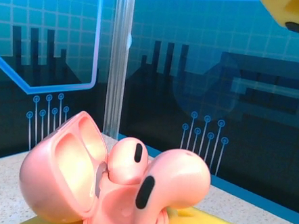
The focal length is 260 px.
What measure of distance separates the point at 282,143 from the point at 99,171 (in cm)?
58.1

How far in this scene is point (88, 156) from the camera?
8.2 centimetres

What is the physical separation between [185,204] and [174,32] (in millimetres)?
676

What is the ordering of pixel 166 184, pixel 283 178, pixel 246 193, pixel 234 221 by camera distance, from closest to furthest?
pixel 166 184 < pixel 234 221 < pixel 283 178 < pixel 246 193

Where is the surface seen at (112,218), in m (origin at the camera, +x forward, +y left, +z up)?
(0.065, 0.009, -0.027)

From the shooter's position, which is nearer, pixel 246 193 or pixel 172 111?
pixel 246 193

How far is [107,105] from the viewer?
2.752 ft

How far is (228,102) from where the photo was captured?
0.64 meters

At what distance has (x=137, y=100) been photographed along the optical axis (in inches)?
31.71

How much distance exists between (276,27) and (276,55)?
0.181ft

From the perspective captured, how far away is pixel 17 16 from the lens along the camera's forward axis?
552 mm

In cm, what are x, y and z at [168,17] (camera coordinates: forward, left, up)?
(70.5, -4.9, 24.8)

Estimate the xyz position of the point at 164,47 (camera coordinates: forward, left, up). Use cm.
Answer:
(72.5, -3.8, 17.5)

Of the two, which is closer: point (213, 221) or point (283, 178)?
point (213, 221)

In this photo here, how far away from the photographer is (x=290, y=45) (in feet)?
1.81

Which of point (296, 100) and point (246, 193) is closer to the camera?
point (296, 100)

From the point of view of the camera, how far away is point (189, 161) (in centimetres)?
6.8

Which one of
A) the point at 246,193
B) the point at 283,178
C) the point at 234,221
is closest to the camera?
the point at 234,221

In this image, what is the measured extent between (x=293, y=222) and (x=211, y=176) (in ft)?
0.64

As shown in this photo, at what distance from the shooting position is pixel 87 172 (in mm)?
75

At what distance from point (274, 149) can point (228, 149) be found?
0.330 feet

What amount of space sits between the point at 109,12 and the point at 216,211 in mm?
586

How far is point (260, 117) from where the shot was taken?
0.60m
